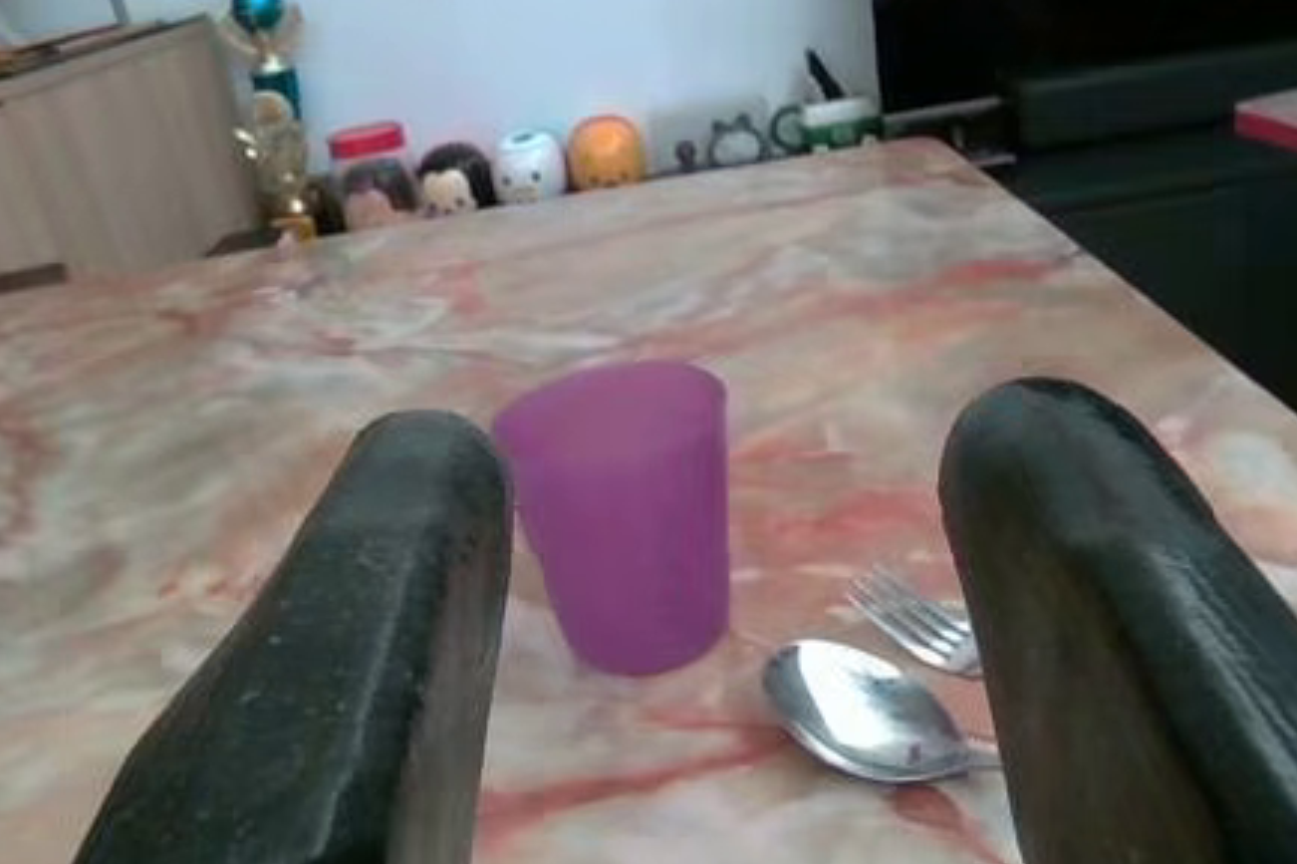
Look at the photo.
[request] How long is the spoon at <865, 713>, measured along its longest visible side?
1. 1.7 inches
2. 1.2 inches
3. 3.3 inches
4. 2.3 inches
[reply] 4
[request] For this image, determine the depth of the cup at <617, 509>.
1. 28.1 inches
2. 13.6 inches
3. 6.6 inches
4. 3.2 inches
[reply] 2
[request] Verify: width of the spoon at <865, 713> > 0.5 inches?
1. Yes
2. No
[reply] 1
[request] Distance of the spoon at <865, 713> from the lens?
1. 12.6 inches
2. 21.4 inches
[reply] 1
